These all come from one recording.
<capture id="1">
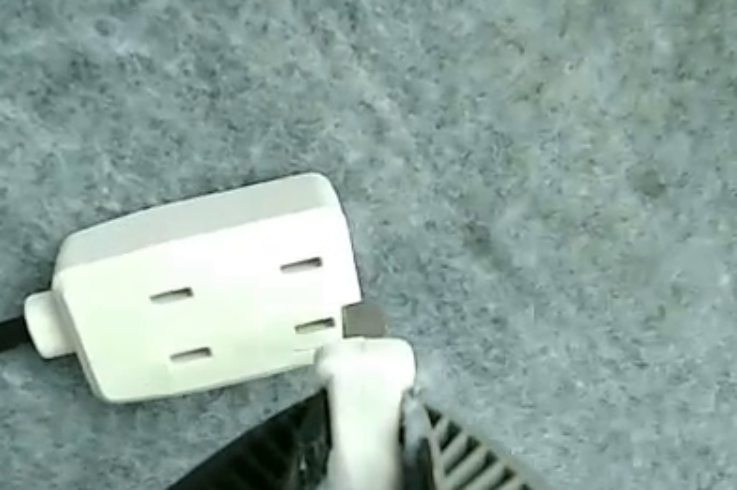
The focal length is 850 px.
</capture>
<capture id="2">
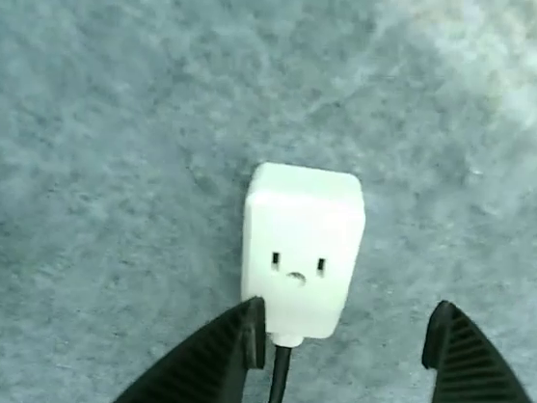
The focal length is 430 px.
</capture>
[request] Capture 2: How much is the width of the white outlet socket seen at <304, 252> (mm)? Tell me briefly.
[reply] Best guess: 31 mm.
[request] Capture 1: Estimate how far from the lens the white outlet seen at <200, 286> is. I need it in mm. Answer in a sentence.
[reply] Its depth is about 141 mm.
